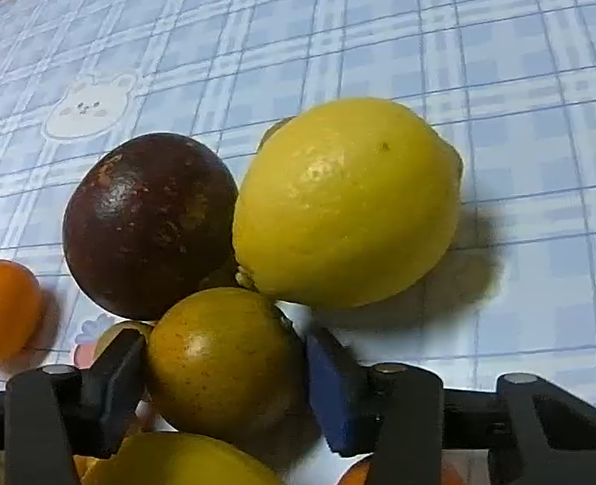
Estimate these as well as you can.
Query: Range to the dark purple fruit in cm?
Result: Approximately 16.6 centimeters.
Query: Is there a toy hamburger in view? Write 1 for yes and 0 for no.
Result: 0
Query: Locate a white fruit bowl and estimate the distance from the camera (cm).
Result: I can't spot any white fruit bowl.
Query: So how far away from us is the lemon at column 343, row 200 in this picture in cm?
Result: Depth: 14.2 centimeters.
